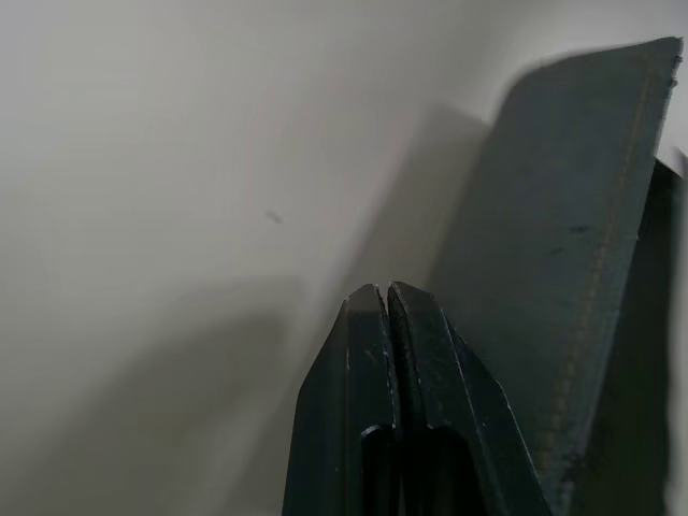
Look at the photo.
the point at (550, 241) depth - 8.8 cm.
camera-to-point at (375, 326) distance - 7.3 cm.
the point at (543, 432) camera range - 6.7 cm.
